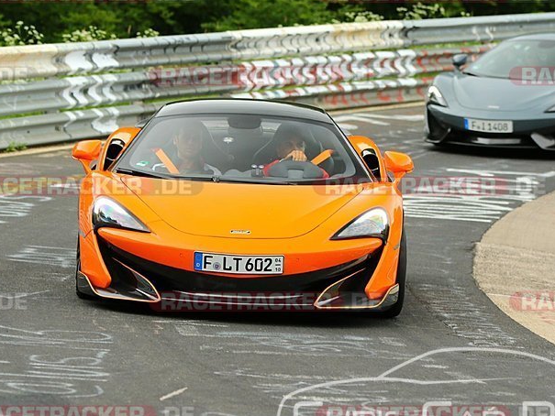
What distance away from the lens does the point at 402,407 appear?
12.1 m

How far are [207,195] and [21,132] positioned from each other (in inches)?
566

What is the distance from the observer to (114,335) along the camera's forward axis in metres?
14.4

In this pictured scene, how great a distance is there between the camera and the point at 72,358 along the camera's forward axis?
13.3m

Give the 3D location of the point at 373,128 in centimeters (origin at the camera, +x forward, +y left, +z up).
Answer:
(3610, -121, 100)

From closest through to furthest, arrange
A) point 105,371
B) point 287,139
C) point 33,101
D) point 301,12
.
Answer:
1. point 105,371
2. point 287,139
3. point 33,101
4. point 301,12

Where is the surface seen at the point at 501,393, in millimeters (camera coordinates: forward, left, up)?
(12870, -1001, -831)

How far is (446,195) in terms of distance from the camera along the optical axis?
27.2 m

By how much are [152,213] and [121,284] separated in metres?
0.47

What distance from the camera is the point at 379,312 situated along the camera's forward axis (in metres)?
16.0

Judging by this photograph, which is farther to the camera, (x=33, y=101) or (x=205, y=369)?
(x=33, y=101)

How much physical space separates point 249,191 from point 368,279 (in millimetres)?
1087

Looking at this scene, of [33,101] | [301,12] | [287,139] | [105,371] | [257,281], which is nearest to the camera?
[105,371]

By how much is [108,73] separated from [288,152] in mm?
15531

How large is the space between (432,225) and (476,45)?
22.4 meters

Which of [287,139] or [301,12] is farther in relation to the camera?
[301,12]

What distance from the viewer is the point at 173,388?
12.3 m

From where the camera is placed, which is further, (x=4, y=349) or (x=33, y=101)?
(x=33, y=101)

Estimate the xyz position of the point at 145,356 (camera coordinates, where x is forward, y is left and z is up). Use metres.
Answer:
(13.46, 0.62, -0.70)

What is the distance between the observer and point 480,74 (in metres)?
34.4

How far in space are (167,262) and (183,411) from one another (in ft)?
12.0

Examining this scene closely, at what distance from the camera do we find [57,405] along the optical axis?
454 inches

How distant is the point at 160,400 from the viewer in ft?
39.0
